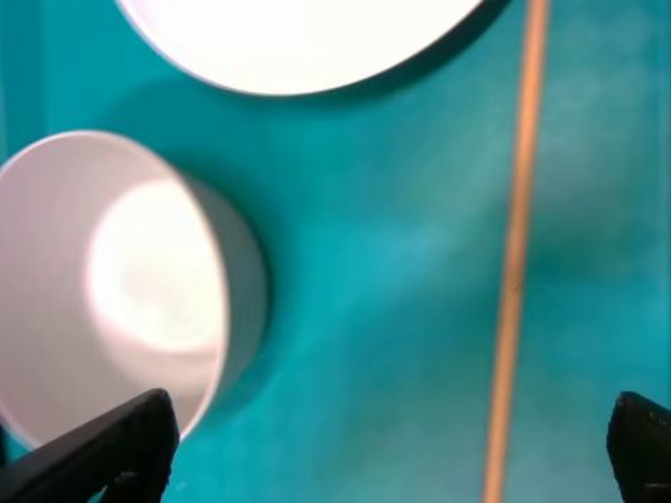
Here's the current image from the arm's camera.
Coming at the chopstick at (510, 337) from the side opposite the gripper: is that from the right or left in the image? Return JSON.
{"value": "right"}
Is the chopstick at (510, 337) lost if only the right half of the frame is kept? Return JSON.
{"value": "no"}
